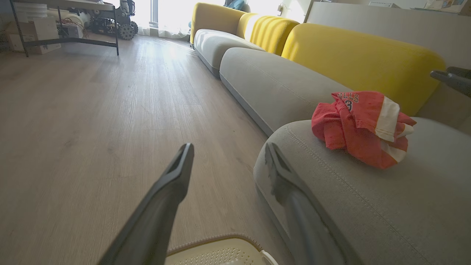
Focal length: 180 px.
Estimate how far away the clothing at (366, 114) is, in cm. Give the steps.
Physical size: about 15.4 cm
Edge pixels: (350, 154), (376, 91)
Size in the image = sqrt((376 - 350)^2 + (154 - 91)^2) = 68 px
Depth = focal length * physical size / size in the image = 180 * 15.4 / 68 = 40.8 cm
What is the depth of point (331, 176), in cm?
39.8
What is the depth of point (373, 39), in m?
1.08
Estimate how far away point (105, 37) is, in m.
2.58
